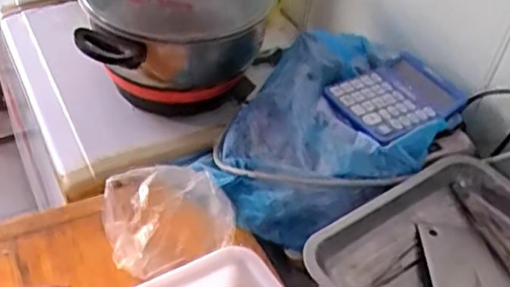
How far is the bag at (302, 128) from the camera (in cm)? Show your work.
Edges: (227, 196), (397, 54)
Real span ~ 30.2 cm
Span in pixels = sqrt((397 - 227)**2 + (196 - 54)**2) = 222 px
Focal length ~ 580 px
Distance from the camera = focal length * real span / span in pixels = 580 * 30.2 / 222 = 78.9 cm
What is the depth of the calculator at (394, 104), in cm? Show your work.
Edges: (324, 90), (465, 102)
Real span ~ 18.4 cm
Span in pixels = sqrt((465 - 324)**2 + (102 - 90)**2) = 142 px
Distance from the camera = focal length * real span / span in pixels = 580 * 18.4 / 142 = 75.2 cm
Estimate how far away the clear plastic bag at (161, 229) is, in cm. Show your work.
Edges: (102, 221), (235, 221)
Real span ~ 16.8 cm
Span in pixels = 235 - 102 = 133 px
Distance from the camera = focal length * real span / span in pixels = 580 * 16.8 / 133 = 73.3 cm
